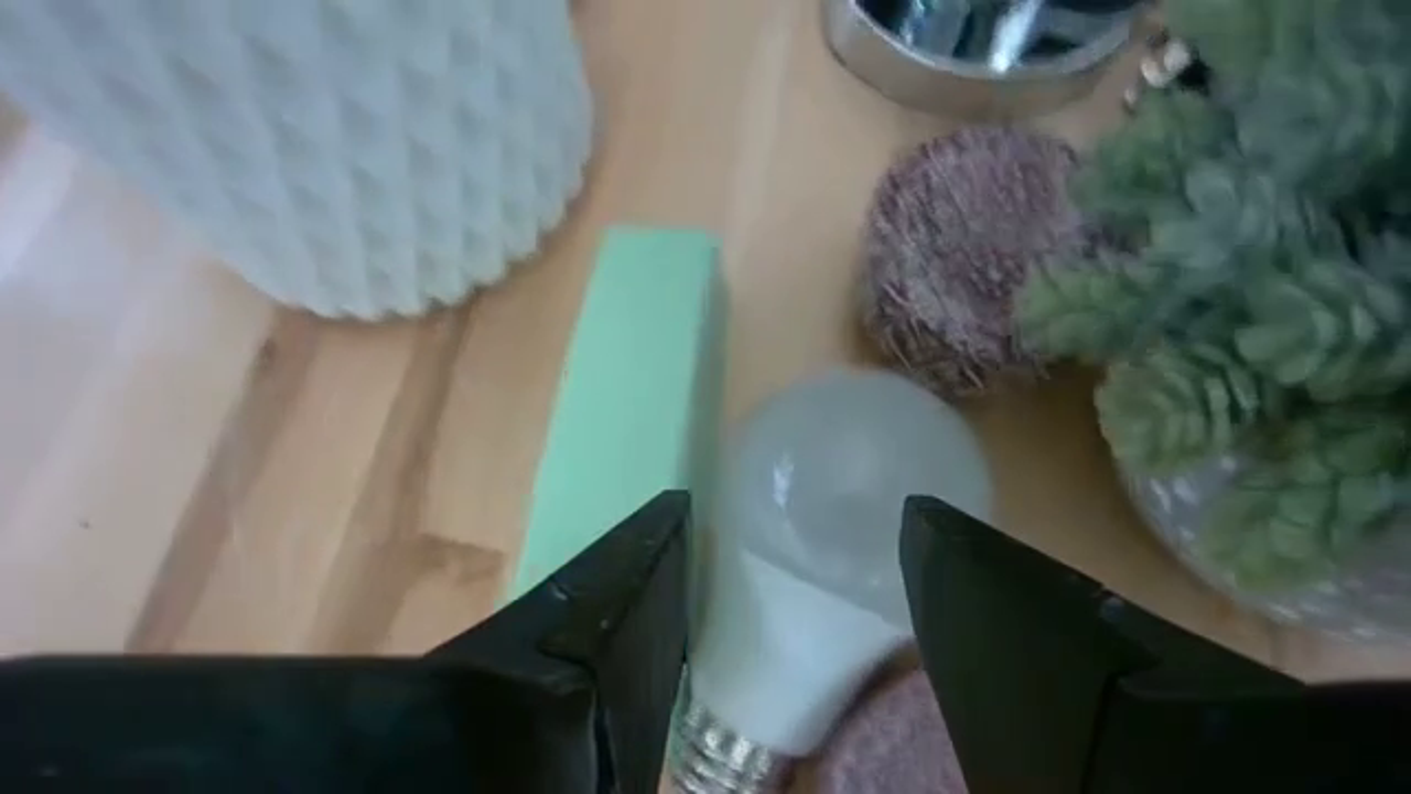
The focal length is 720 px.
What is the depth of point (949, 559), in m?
0.085
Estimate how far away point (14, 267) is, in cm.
21.4
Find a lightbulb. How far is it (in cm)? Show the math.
Position in the image: (854, 442)
Edges: (708, 527), (892, 649)
Size in pixels = sqrt((892 - 708)^2 + (649 - 527)^2) = 221 px
Actual size ≈ 4.2 cm
Depth = focal length * actual size / size in pixels = 720 * 4.2 / 221 = 13.7 cm
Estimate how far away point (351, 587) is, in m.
0.173
